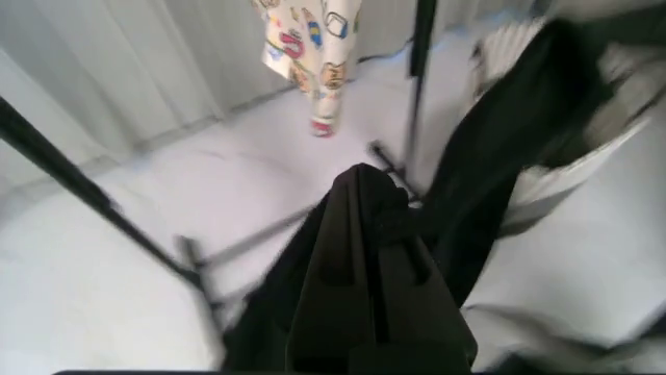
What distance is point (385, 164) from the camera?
45.61 inches

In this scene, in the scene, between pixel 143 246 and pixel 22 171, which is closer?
pixel 143 246

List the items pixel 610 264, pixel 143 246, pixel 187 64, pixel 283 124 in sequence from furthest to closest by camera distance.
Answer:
pixel 283 124 > pixel 187 64 > pixel 610 264 > pixel 143 246

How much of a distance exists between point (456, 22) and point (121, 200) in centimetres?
159.0

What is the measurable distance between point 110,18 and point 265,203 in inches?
26.60

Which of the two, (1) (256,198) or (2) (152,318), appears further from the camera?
(1) (256,198)

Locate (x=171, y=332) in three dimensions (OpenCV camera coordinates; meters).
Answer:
(-0.429, 0.388, 0.920)

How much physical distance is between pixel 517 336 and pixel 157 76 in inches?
47.59

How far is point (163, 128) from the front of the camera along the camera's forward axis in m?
1.264

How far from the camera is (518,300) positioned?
0.887 m

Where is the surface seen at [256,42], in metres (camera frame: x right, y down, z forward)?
(-0.259, -0.536, 1.214)

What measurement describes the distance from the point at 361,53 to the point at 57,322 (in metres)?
1.416

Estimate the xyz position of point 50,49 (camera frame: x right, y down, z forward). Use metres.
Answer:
(-0.724, -0.370, 0.873)

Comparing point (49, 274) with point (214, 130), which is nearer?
point (49, 274)

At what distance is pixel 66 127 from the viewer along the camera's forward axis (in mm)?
1051

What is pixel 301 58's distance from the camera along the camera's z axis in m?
0.521

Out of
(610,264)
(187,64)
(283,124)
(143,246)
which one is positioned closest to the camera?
(143,246)

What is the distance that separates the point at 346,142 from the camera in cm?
125.2

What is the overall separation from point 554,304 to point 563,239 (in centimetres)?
20.6

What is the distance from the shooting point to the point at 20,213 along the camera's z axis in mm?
1172

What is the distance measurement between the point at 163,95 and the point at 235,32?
1.072 ft

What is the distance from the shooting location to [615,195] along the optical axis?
1033 millimetres

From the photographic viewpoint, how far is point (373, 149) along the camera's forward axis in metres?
1.191
